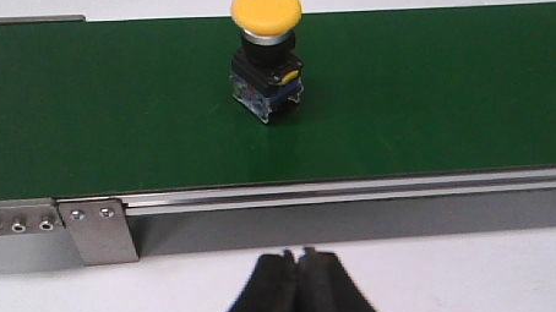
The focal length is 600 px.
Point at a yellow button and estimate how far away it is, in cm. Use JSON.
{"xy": [266, 10], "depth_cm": 31.8}
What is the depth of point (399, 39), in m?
0.421
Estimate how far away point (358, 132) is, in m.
0.365
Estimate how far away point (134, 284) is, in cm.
37.3
